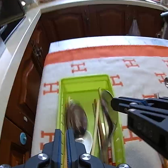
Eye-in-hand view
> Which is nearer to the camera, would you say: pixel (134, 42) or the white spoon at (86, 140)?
The white spoon at (86, 140).
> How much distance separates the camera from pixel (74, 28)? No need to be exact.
914 mm.
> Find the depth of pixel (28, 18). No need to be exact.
576 mm.
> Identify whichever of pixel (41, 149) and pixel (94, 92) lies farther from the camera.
Pixel (94, 92).
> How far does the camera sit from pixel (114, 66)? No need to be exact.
376 mm.
